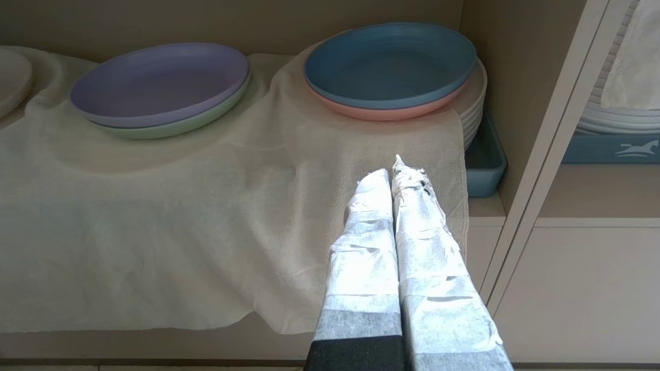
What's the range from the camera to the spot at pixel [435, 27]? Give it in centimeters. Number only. 50.3
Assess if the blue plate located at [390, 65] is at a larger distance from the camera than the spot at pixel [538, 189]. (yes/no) Yes.
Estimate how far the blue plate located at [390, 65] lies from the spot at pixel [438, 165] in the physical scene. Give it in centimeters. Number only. 16.7
